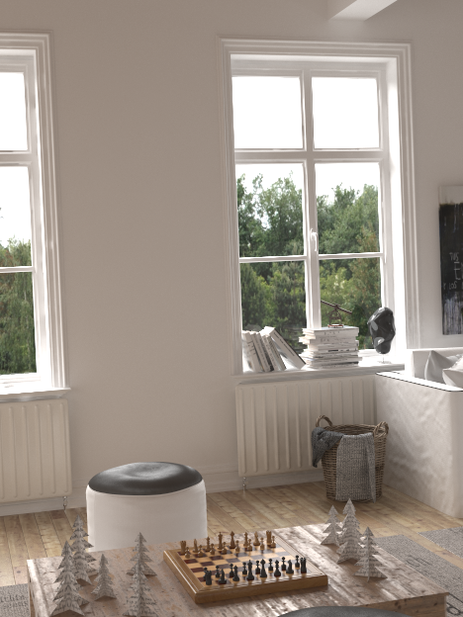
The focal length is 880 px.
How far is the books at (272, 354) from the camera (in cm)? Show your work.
Edge pixels: (263, 335), (280, 370)
Actual size ≈ 23.1 cm
Size in pixels = sqrt((280 - 263)^2 + (370 - 335)^2) = 39 px
Distance = focal length * actual size / size in pixels = 880 * 23.1 / 39 = 521.2 cm
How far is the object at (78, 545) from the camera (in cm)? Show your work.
Edge pixels: (77, 514), (89, 583)
Actual size ≈ 22.8 cm
Size in pixels = sqrt((89 - 77)^2 + (583 - 514)^2) = 70 px
Distance = focal length * actual size / size in pixels = 880 * 22.8 / 70 = 286.6 cm
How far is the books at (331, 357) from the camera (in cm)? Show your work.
Edge pixels: (302, 357), (358, 356)
Actual size ≈ 33.8 cm
Size in pixels = sqrt((358 - 302)^2 + (357 - 356)^2) = 56 px
Distance = focal length * actual size / size in pixels = 880 * 33.8 / 56 = 531.1 cm
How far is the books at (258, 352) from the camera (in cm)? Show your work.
Edge pixels: (252, 332), (268, 371)
Actual size ≈ 25.3 cm
Size in pixels = sqrt((268 - 252)^2 + (371 - 332)^2) = 42 px
Distance = focal length * actual size / size in pixels = 880 * 25.3 / 42 = 530.1 cm
